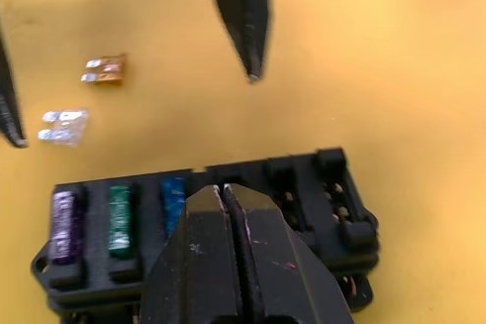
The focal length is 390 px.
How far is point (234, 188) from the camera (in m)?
0.098
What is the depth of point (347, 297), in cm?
11.1
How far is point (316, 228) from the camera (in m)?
0.109
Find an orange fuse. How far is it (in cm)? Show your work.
Location: (105, 68)
Endpoints: (85, 69), (124, 69)
Span in the image = 124 - 85 = 39 px
Physical span ~ 1.8 cm
Distance from the camera = focal length * physical span / span in the image = 390 * 1.8 / 39 = 18.0 cm
